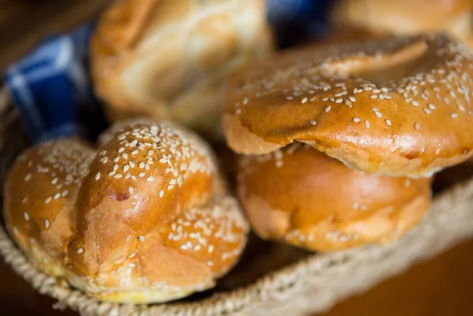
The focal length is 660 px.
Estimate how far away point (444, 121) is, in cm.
26.4
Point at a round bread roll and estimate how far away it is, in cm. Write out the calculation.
Position in the image: (325, 201)
Edge pixels: (237, 186), (425, 213)
Apparent size = sqrt((425 - 237)^2 + (213 - 186)^2) = 190 px
Real size: about 8.3 cm
Depth = focal length * real size / apparent size = 660 * 8.3 / 190 = 28.8 cm
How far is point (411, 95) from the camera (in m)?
0.266
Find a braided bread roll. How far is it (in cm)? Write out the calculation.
Position in the image: (127, 212)
Edge pixels: (4, 193), (247, 229)
Apparent size = sqrt((247 - 4)^2 + (229 - 193)^2) = 246 px
Real size: about 10.2 cm
Depth = focal length * real size / apparent size = 660 * 10.2 / 246 = 27.4 cm
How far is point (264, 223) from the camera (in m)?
0.298
